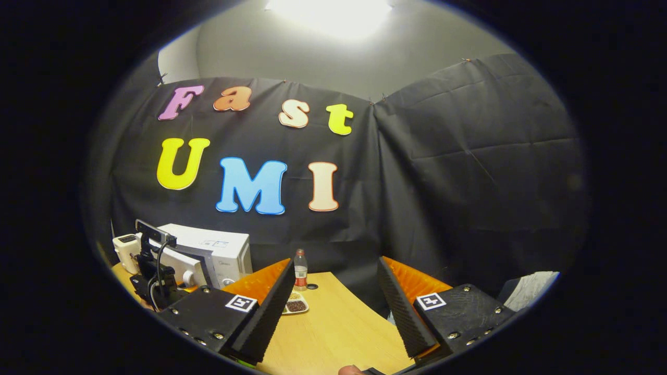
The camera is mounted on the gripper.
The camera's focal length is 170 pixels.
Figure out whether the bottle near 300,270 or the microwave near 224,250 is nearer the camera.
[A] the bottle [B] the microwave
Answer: [B] the microwave
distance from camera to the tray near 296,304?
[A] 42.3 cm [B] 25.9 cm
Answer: [A] 42.3 cm
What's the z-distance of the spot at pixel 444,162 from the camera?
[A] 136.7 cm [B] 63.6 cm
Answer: [B] 63.6 cm
